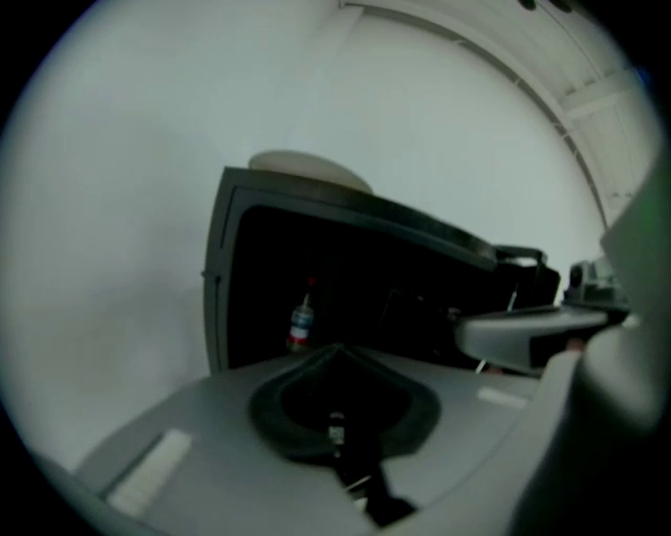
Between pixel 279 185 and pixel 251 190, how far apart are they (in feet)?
0.088

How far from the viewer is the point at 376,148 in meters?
0.483

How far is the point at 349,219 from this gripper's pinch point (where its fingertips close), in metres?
0.096

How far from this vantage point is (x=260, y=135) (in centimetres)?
44.5

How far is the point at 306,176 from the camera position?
0.399ft

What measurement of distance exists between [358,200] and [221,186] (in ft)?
0.420

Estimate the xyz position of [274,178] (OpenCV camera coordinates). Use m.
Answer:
(-0.054, -0.078, 0.121)

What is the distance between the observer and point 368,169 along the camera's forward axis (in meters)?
0.496

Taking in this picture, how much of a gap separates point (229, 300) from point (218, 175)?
44.8 centimetres

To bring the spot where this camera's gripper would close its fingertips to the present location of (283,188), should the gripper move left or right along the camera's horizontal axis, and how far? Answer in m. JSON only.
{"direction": "left", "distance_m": 0.053}

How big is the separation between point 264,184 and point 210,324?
0.155m

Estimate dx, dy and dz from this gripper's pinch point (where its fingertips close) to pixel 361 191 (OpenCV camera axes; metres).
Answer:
(0.013, -0.119, 0.015)

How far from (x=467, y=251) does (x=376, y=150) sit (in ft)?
1.771

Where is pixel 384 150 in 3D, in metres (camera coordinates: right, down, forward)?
(0.173, -0.430, 0.484)

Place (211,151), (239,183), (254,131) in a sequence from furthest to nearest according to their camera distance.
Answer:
(254,131) > (211,151) > (239,183)

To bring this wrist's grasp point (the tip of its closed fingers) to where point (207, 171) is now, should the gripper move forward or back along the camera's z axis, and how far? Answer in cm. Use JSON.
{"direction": "forward", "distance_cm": 20.5}

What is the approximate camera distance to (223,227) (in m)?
0.126

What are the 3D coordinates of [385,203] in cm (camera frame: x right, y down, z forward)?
(4.1, -5.5, 12.6)

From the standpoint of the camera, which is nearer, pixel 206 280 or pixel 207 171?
pixel 206 280

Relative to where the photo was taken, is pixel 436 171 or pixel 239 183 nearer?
pixel 239 183

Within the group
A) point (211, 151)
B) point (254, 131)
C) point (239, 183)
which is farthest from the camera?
point (254, 131)

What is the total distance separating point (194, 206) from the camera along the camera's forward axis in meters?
0.319

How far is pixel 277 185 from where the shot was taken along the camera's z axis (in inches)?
4.82

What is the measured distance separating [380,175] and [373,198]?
0.476 metres

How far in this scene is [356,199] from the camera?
12.6cm

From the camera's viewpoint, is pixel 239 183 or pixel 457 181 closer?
pixel 239 183

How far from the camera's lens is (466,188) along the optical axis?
0.503 m
